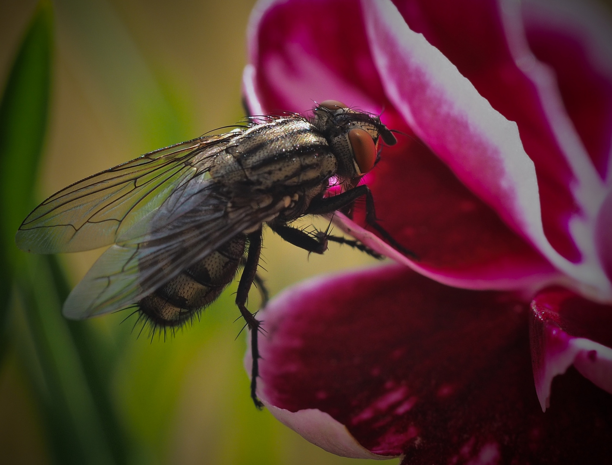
what's the real distance the fly at (205, 213) to the spot at (484, 20)
[mm] Roughly is fine. -> Looks like 11 mm.
what's the real distance the spot at (425, 57) to the spot at (460, 202)
[mm] Roughly is fine. -> Looks like 6 mm.
So how far away from us is the fly at (205, 213) in this picture in mm? Roughly is fine. -> 21 mm or so.
Depth of the spot at (425, 57) from the viewer in mm? Roughly is fine. -> Depth: 19 mm.
If I'm looking through this camera, how far away is the spot at (259, 142) in mm? Roughly is fine. -> 22 mm.
distance camera the spot at (460, 202)
[mm] Roughly is fine. -> It's about 23 mm away.
Estimate the camera's range to the spot at (484, 20). [mm] Roughly is fine. -> It's about 21 mm away.
